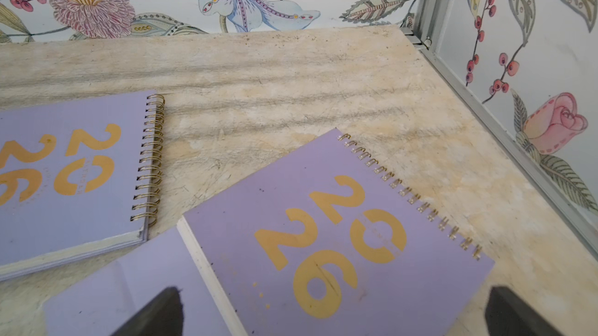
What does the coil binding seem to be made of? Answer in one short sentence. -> The coil binding seems to be made of metal wire.
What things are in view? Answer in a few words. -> purple spiral-bound planners, beige surface, floral-patterned walls, dark gripper tips
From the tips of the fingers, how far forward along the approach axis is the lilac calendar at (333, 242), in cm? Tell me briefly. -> It's 8.7 cm.
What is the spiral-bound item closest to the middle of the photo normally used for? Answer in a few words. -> planning and writing notes
